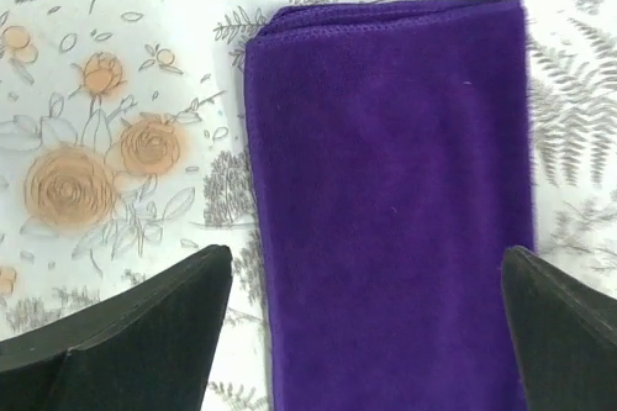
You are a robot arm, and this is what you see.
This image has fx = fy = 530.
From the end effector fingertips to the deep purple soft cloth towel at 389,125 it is fourteen centimetres.
